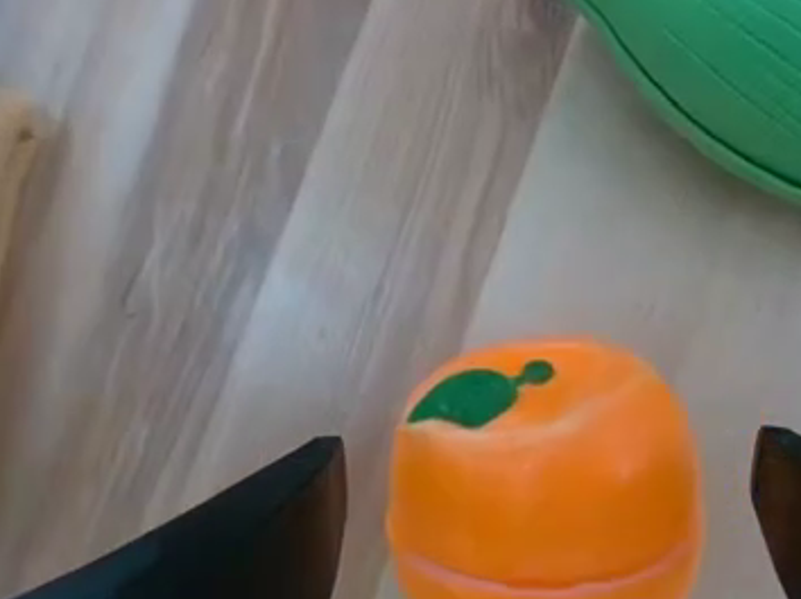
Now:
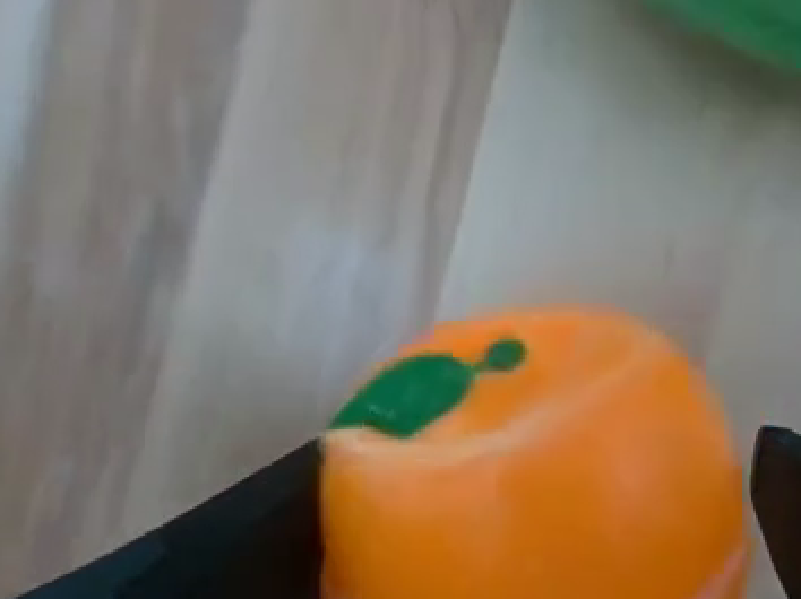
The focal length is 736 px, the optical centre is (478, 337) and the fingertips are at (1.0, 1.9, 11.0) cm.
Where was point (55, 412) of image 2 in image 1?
[144, 383]
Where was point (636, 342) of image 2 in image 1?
[634, 368]
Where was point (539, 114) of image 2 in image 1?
[560, 191]
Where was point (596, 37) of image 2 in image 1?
[609, 138]
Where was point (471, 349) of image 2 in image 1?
[511, 366]
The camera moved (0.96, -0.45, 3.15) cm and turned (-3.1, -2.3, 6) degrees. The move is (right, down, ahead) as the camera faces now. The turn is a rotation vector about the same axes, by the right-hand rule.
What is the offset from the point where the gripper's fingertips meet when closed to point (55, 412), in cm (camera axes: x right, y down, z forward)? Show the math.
Same point in image 1: (144, 383)
Lens distortion: small
Corrected for the turn = (144, 383) rotated by (3.1, 2.3, -6) degrees = (184, 375)
Parallax in x = 184 - 55 = 129 px
Pixels from centre = 184 - 478 = -294 px
Depth = (focal length · move right - pixels from centre · move ahead) / parallax = (736 · 0.96 - (-294) · 3.15) / 129 = (706.56 - (-926.1)) / 129 = 1632.66 / 129 = 12.7 cm
Right of the camera = (x - centre x) · depth / focal length = (55 - 478) · 12.7 / 736 = -7.3 cm
Down from the camera = (y - centre y) · depth / focal length = (412 - 337) · 12.7 / 736 = 1.3 cm
Offset = (right, down, depth) - fingertips = (-7.3, 1.3, 12.7) - (1.0, 1.9, 11.0) = (-8.3, -0.6, 1.7) cm
If I closed now, would that point be between the fingertips? no
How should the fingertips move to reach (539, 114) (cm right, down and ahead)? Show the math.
Same point in image 1: (560, 191)
Lens distortion: small
Corrected for the turn = (560, 191) rotated by (3.1, 2.3, -6) degrees = (573, 139)
Parallax in x = 573 - 539 = 34 px
Pixels from centre = 573 - 478 = 95 px
Depth = (focal length · move right - pixels from centre · move ahead) / parallax = (736 · 0.96 - 95 · 3.15) / 34 = (706.56 - 299.25) / 34 = 407.31 / 34 = 12.0 cm
Right of the camera = (x - centre x) · depth / focal length = (539 - 478) · 12.0 / 736 = 1.0 cm
Down from the camera = (y - centre y) · depth / focal length = (114 - 337) · 12.0 / 736 = -3.6 cm
Offset = (right, down, depth) - fingertips = (1.0, -3.6, 12.0) - (1.0, 1.9, 11.0) = (0.0, -5.5, 1.0) cm
If I closed now, would that point be between the fingertips? no
